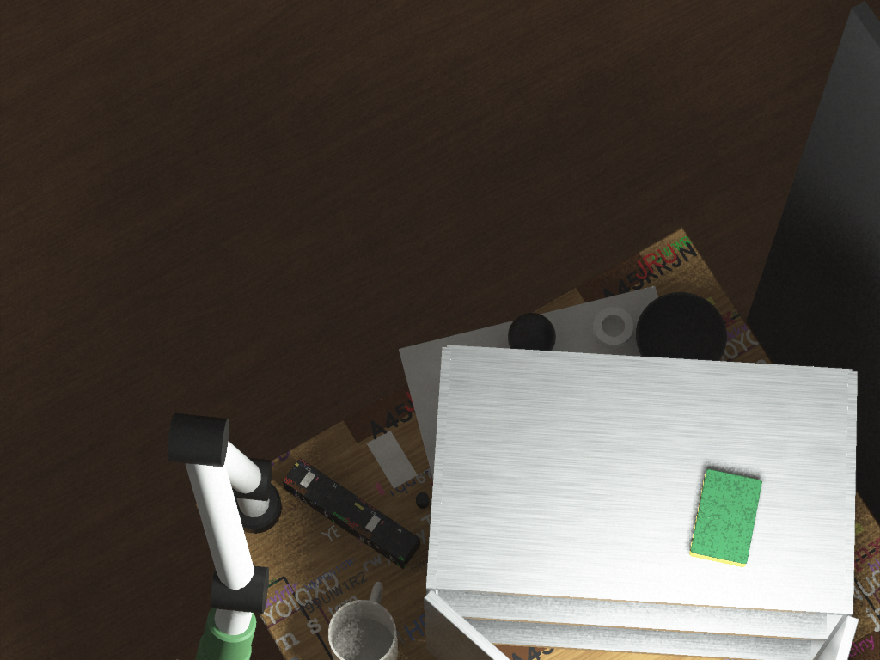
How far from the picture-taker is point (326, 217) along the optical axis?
182.57 inches

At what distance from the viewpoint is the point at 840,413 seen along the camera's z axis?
3.352m

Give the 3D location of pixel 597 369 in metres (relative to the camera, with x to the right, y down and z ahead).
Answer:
(0.199, 0.050, 3.371)

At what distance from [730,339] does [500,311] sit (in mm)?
902

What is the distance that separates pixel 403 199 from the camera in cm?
464.7

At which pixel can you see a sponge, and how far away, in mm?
(725, 518), 3286 mm

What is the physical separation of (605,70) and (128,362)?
3.226 feet

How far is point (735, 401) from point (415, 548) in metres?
0.526

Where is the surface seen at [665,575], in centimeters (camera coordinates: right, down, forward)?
(27.8, 30.2, 329.0)

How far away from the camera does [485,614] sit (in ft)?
11.287

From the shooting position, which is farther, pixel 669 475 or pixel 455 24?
pixel 455 24

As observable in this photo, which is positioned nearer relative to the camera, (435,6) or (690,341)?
(690,341)

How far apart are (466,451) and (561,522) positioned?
149mm

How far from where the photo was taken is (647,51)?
4.729m

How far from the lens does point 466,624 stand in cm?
327.3

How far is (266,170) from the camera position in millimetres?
4665

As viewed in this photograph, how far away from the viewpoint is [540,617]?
135.38 inches

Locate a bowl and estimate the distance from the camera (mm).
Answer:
(681, 328), 3734 mm

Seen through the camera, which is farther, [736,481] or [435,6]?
[435,6]
